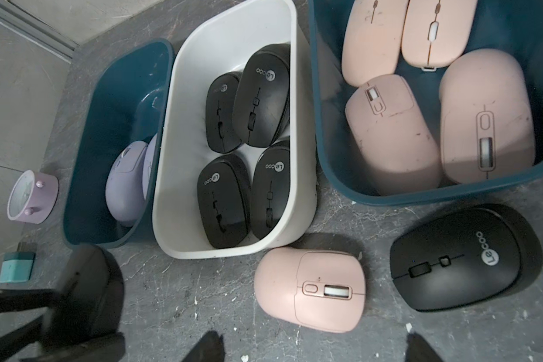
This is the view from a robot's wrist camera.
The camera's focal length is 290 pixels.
The side of the image the loose matte black oval mouse must move toward to reach the white plastic tub near column 230, row 25 is the left.
the on-screen vertical direction for getting the loose matte black oval mouse to the white plastic tub near column 230, row 25 is up
Pushing the white plastic tub near column 230, row 25 to the loose matte black oval mouse moves it, in depth from the camera, closer
